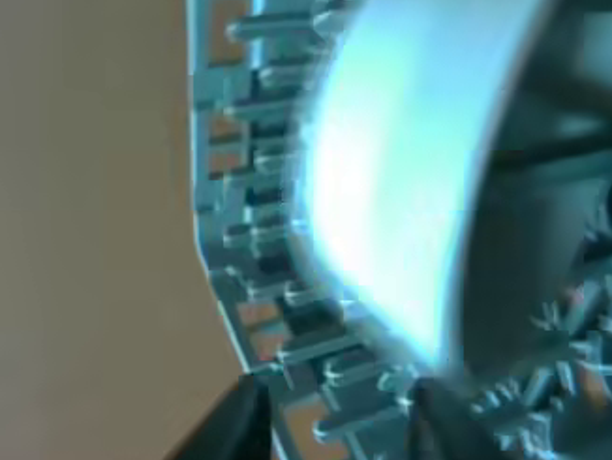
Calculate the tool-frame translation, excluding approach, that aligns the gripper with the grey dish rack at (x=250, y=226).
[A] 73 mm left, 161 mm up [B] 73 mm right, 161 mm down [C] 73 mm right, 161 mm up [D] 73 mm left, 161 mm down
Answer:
[D] 73 mm left, 161 mm down
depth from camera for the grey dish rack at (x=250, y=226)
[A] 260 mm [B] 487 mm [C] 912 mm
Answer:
[B] 487 mm
